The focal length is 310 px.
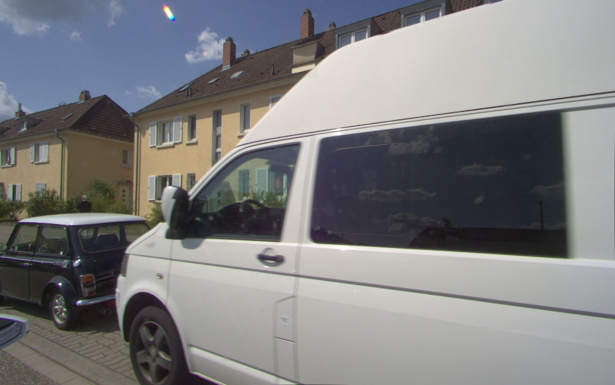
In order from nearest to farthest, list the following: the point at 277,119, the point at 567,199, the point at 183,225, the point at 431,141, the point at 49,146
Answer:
the point at 567,199, the point at 431,141, the point at 277,119, the point at 183,225, the point at 49,146

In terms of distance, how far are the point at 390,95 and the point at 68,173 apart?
1033 inches

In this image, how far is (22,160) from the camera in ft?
81.3

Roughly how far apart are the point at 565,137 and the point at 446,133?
1.49 ft

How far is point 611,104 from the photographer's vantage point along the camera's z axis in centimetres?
115

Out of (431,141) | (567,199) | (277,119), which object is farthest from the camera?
(277,119)

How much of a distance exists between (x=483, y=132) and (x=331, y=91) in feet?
2.90

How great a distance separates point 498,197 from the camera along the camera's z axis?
1302 millimetres

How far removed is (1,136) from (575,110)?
3961 cm

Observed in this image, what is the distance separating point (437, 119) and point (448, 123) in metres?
0.06

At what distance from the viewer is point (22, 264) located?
13.3 feet

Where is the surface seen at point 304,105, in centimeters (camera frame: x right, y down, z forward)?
(-2, -56, 198)

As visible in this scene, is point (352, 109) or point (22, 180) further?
point (22, 180)

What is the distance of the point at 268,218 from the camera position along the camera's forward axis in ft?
8.16

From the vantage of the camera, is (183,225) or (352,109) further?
(183,225)

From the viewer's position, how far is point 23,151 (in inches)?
971

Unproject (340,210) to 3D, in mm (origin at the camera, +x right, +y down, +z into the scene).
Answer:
(186, 67, 1766)

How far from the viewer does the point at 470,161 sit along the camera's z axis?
1.37 metres

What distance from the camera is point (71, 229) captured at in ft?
12.9

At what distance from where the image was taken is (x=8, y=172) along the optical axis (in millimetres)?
25861

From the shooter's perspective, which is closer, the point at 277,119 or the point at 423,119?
the point at 423,119

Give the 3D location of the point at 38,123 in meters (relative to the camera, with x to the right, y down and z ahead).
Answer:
(-22.95, -6.12, 26.81)

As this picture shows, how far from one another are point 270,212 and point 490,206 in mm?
1662
